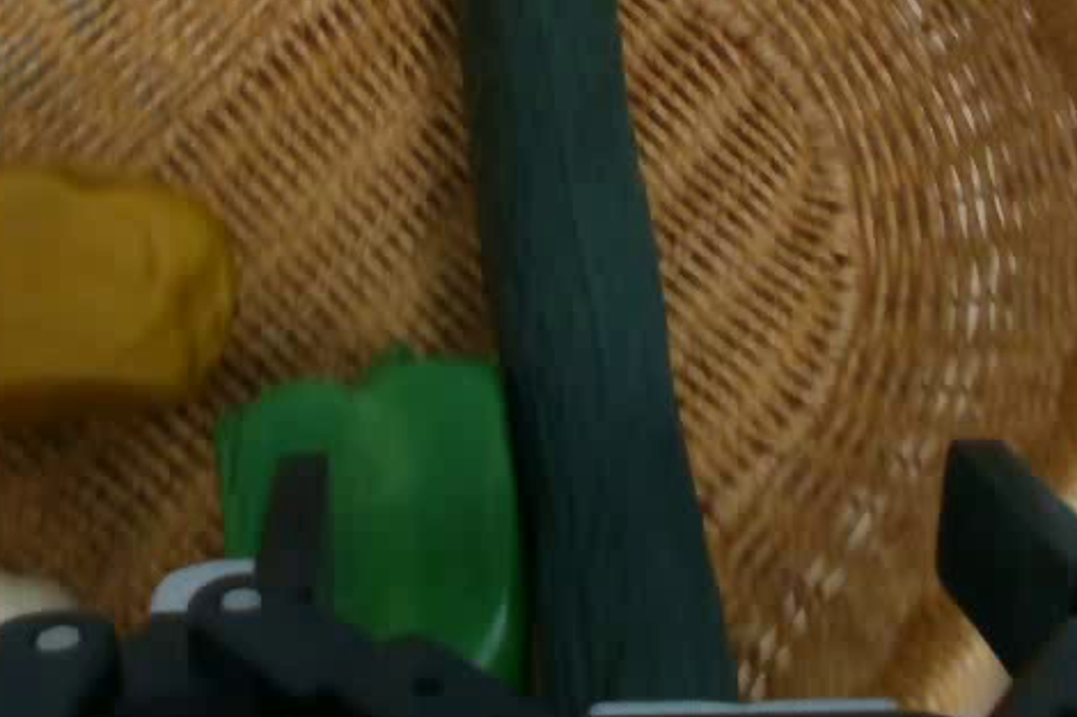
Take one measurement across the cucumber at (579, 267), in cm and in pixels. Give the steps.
Real span ~ 3.8 cm
Opposite edges: (486, 280), (656, 257)
Apparent span = sqrt((656 - 486)**2 + (280 - 257)**2) = 172 px
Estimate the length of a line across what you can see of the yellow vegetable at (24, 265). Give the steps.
Real span ~ 5.5 cm
Opposite edges: (24, 168), (24, 418)
Apparent span = 418 - 168 = 250 px
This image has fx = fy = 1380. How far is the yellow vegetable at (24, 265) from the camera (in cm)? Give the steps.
Depth = focal length * real span / apparent span = 1380 * 5.5 / 250 = 30.4 cm
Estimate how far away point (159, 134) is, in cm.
35.7
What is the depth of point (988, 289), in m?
0.33
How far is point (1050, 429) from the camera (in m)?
0.30
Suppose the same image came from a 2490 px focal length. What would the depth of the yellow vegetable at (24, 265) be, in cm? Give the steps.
Depth = focal length * real span / apparent span = 2490 * 5.5 / 250 = 54.8 cm
